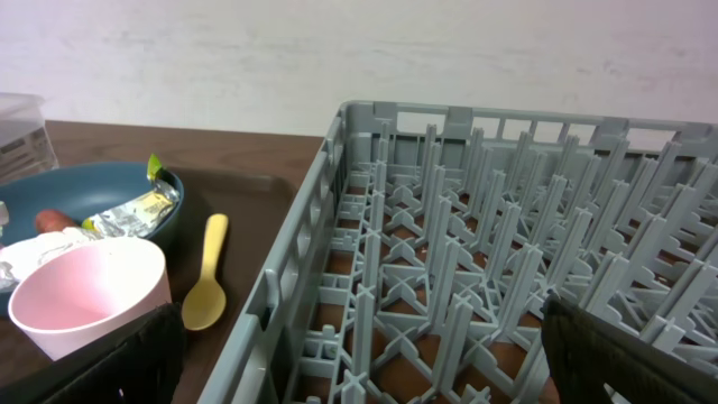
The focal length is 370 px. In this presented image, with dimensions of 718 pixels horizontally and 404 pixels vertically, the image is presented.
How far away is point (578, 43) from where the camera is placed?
0.510 metres

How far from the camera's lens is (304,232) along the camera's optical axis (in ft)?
0.908

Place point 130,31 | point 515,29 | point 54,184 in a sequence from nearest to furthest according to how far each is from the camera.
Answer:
point 54,184
point 515,29
point 130,31

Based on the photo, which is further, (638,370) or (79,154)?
(79,154)

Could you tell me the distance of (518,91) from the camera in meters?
0.552

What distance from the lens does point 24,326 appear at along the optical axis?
7.12 inches

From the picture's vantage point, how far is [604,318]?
0.949ft

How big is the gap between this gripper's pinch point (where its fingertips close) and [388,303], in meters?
0.211

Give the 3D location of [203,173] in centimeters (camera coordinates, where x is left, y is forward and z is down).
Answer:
(20.2, 48.3, -3.6)

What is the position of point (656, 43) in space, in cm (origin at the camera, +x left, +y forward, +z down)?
(-41.8, 50.1, -21.8)

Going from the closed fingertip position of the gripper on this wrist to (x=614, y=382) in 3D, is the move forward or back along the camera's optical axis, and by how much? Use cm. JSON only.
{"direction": "back", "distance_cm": 2.4}

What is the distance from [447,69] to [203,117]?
16.10 inches

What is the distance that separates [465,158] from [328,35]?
0.270 meters

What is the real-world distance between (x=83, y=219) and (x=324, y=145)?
0.276 m

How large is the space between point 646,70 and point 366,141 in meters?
0.421

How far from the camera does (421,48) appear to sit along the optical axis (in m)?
0.534

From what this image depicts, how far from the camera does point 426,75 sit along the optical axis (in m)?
0.554

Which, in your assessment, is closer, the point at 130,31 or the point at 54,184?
the point at 54,184

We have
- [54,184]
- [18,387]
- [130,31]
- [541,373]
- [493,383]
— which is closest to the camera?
[18,387]

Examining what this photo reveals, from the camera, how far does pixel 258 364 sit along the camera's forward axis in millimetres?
184

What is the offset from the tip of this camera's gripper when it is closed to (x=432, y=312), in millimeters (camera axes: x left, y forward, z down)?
(-58, 178, 50)

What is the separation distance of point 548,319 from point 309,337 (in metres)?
0.203

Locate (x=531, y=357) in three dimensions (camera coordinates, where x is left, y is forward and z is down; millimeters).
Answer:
(-113, 233, 101)

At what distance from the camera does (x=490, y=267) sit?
1.026 feet

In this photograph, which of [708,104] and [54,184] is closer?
[54,184]

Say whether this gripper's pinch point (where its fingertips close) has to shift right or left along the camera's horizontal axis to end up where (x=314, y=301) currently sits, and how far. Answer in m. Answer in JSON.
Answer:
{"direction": "left", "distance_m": 0.032}

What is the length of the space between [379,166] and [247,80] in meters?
0.322
